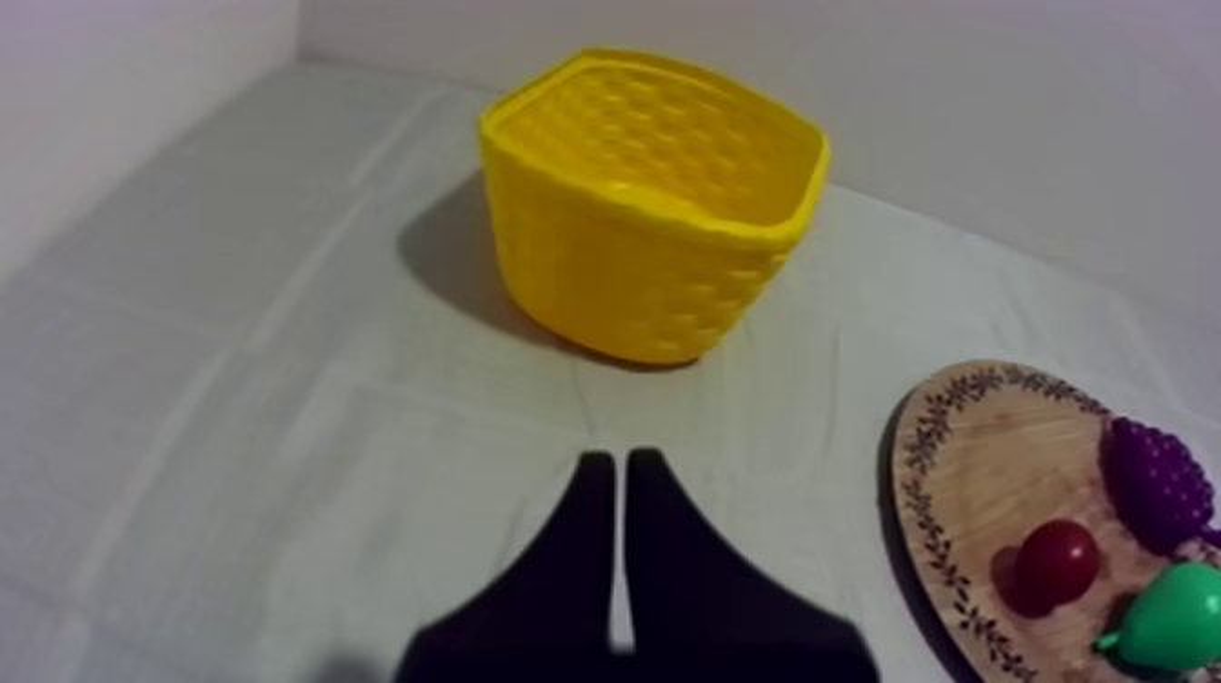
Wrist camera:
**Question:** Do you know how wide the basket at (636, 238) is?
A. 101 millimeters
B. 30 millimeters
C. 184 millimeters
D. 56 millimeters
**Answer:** C

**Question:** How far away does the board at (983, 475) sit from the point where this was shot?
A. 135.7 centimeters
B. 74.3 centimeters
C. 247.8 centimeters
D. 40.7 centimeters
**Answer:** D

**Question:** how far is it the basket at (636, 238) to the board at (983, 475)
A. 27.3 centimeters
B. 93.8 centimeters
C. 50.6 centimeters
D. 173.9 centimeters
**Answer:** A

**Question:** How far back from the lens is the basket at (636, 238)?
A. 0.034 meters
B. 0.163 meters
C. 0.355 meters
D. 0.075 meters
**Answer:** C

